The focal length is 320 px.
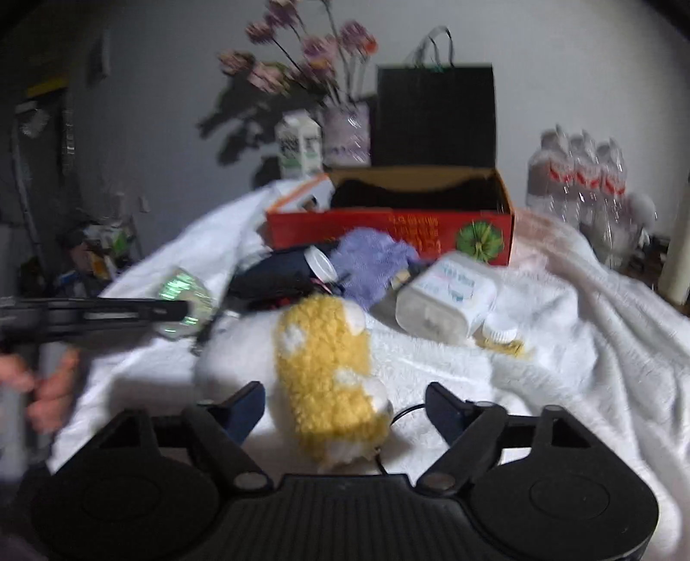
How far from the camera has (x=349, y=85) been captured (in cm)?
55.2

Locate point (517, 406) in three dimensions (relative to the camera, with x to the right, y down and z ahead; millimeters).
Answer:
(116, 65, 190)

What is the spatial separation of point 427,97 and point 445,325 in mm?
518

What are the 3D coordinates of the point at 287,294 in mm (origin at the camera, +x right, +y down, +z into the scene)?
(-51, -14, 274)

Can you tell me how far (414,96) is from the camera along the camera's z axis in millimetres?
524

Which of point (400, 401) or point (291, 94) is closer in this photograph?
point (400, 401)

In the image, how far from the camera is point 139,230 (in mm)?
1482

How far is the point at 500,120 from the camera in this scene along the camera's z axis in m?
0.540

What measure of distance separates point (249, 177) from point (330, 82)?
505 millimetres

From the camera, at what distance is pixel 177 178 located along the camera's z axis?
113.1 centimetres

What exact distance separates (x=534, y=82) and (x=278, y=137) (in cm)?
57.8

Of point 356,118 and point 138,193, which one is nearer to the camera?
point 356,118

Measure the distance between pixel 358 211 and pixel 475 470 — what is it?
35.3 centimetres

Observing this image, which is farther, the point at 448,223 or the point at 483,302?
the point at 448,223

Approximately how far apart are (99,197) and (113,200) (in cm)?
27.3

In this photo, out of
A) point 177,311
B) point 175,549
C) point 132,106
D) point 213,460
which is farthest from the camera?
point 132,106

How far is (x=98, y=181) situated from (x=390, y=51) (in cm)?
200.0

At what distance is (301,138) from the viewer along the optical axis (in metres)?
0.618

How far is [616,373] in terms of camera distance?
0.599ft

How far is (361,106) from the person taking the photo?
0.582 metres

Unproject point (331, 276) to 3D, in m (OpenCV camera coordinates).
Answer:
(-0.015, -0.032, 0.298)

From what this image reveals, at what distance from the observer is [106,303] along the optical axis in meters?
0.159

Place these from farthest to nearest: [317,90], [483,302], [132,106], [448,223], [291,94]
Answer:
[132,106] > [291,94] > [317,90] > [448,223] > [483,302]
